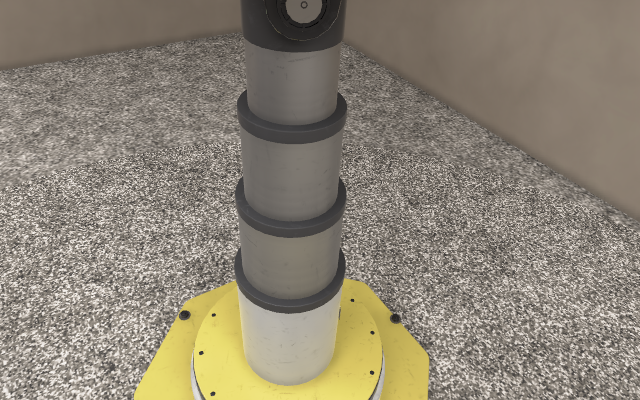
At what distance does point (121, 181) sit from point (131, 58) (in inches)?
38.22

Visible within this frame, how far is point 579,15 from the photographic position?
54.39 inches

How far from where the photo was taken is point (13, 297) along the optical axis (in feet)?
3.578

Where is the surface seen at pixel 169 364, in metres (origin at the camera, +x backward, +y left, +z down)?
(-0.930, 0.307, 0.336)

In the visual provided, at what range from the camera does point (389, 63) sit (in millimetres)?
2189

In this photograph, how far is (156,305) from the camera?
1.094 m

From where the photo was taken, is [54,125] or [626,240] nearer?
[626,240]

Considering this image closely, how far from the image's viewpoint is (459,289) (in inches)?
46.42

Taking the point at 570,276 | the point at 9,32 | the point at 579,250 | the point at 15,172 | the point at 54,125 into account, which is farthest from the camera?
the point at 9,32

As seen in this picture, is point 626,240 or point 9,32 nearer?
point 626,240

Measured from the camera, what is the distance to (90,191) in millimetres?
1402

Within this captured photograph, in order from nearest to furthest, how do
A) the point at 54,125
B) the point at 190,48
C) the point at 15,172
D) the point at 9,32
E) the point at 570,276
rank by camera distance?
1. the point at 570,276
2. the point at 15,172
3. the point at 54,125
4. the point at 9,32
5. the point at 190,48

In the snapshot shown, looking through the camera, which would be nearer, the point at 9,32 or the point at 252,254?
the point at 252,254

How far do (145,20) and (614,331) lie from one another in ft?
7.336

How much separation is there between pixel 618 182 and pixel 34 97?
2153 millimetres

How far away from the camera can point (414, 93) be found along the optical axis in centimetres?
202.5

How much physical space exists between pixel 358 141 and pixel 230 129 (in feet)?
1.587

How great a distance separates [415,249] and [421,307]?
0.655ft

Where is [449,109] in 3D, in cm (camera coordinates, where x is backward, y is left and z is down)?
(-192.7, -54.8, -38.3)

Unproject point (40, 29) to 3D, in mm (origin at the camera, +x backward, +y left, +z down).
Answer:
(-1983, 1217, -742)

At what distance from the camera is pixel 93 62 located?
2101mm

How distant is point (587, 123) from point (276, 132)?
52.91 inches

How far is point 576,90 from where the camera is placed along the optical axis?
57.51 inches
